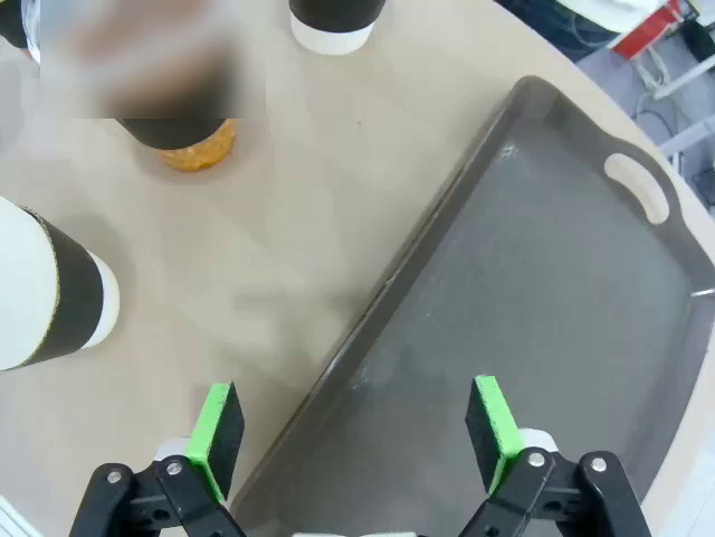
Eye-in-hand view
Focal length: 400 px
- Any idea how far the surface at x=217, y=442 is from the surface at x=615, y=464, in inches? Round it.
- 4 in.
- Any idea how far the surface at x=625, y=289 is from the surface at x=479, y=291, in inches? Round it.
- 6 in.
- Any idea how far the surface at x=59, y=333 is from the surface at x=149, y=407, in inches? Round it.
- 4 in.
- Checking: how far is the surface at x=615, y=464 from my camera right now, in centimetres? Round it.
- 8 cm.
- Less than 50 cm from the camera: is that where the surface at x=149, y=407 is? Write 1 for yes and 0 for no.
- 1
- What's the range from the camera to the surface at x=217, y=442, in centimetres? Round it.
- 10 cm.
